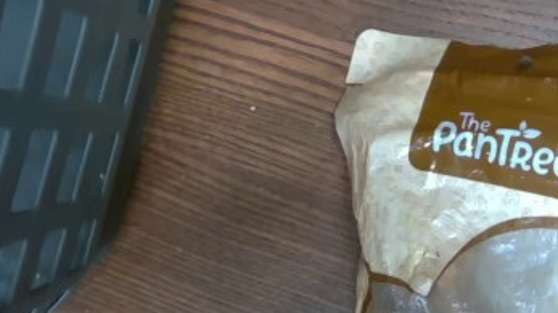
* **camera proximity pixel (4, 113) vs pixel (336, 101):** pixel (4, 113)
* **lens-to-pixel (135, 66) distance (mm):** 218
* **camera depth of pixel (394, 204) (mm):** 204
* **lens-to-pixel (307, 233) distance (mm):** 252
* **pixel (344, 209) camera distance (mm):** 248
